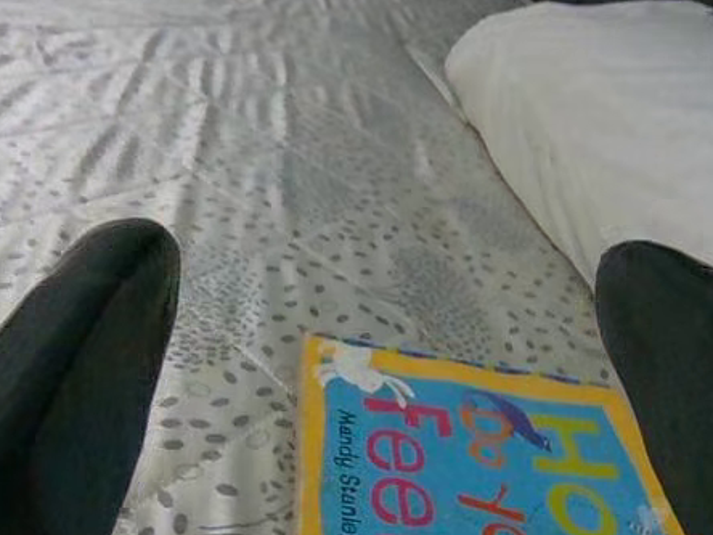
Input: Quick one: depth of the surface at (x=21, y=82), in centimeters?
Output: 53.6cm
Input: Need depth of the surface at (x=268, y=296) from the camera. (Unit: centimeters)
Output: 38.5cm
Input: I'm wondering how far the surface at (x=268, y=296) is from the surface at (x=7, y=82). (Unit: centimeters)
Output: 32.9cm
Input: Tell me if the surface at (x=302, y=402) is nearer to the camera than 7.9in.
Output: nope
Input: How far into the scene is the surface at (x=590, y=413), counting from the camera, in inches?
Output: 14.5in
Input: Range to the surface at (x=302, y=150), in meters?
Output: 0.554m
